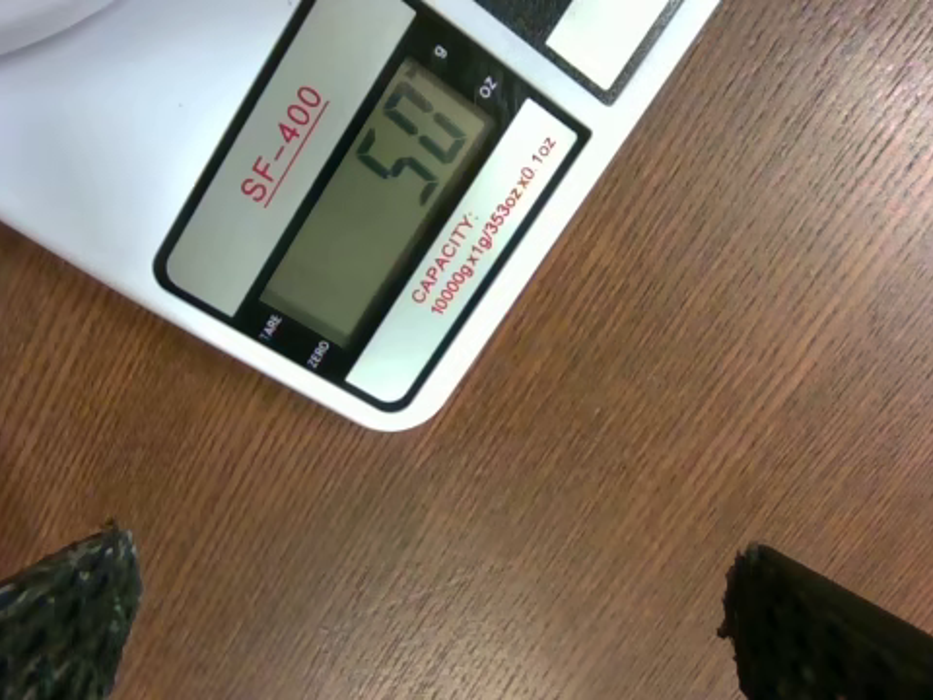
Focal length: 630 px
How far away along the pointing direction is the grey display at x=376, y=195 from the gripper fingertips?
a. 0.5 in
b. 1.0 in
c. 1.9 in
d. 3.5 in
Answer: c
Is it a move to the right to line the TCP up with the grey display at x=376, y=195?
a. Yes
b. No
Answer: b
